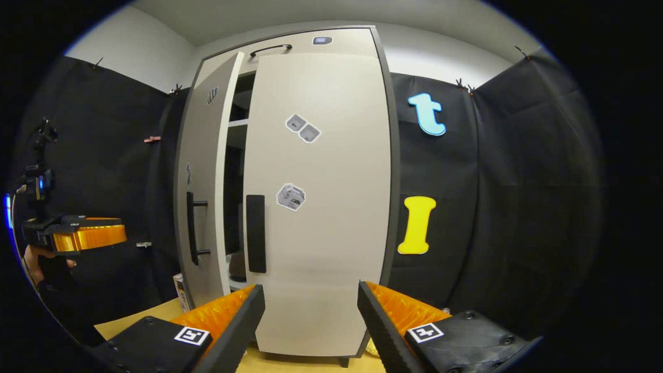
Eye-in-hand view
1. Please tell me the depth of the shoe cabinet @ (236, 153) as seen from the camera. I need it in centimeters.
69.5
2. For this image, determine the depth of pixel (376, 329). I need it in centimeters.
8.6
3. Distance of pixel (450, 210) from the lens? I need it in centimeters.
89.8
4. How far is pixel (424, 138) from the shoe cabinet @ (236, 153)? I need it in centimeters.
87.4
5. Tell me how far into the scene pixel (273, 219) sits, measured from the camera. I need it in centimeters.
34.8
